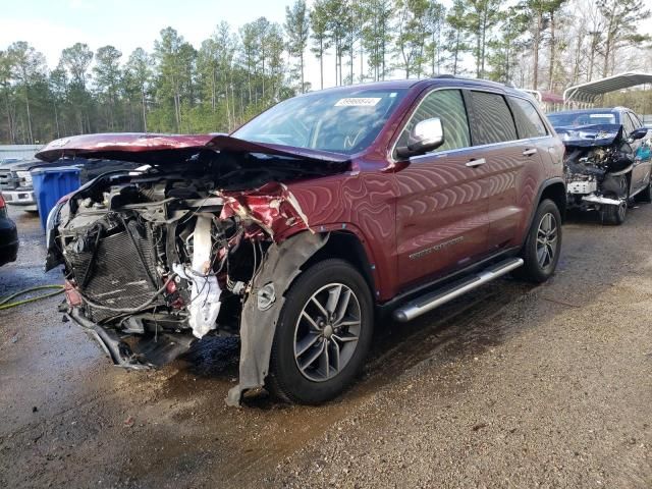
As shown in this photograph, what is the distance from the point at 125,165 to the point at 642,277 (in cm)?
522

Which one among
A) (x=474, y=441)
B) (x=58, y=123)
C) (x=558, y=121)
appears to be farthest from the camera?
(x=58, y=123)

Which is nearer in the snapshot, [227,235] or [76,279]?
[227,235]

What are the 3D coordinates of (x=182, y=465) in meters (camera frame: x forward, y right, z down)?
(2.40, -0.70, 1.07)

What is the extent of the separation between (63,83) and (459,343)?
72.7 meters

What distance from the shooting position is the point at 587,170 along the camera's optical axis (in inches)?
317

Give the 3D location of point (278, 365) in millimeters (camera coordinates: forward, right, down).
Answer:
(2590, -249, 636)

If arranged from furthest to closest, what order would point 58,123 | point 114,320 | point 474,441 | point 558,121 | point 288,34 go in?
point 58,123 > point 288,34 > point 558,121 > point 114,320 > point 474,441

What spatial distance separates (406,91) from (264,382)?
7.24ft

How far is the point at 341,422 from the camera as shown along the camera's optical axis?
8.88ft

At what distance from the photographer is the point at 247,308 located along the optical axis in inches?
99.2

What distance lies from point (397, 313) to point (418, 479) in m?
1.16

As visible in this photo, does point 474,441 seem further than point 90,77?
No

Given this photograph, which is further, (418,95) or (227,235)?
(418,95)

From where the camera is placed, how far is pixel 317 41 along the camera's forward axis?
46.3 meters

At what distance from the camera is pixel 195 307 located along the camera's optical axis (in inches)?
101

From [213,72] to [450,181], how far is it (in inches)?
2337

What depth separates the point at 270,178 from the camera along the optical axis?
2.70 meters

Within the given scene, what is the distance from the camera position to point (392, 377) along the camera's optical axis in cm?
320

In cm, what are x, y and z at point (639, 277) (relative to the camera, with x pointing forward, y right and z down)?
(529, 337, 36)

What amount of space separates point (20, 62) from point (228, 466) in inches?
2868

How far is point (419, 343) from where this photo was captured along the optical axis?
12.1 ft

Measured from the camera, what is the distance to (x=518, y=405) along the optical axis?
2820mm
